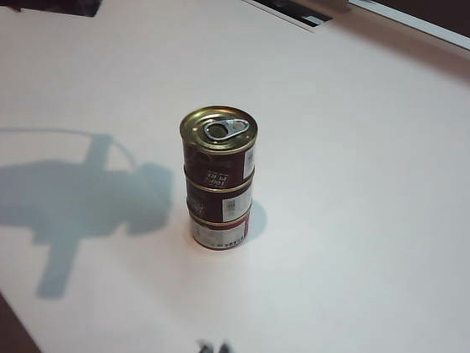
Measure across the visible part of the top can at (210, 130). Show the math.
Physical size ~ 5.3 cm
Endpoints: (180, 130), (256, 130)
Apparent size = 256 - 180 = 76 px
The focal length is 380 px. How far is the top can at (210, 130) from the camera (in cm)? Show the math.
Depth = focal length * physical size / apparent size = 380 * 5.3 / 76 = 26.5 cm
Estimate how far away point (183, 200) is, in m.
0.363
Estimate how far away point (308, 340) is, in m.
0.279
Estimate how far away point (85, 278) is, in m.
0.302
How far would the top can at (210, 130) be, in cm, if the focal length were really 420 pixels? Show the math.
Depth = focal length * physical size / apparent size = 420 * 5.3 / 76 = 29.3 cm
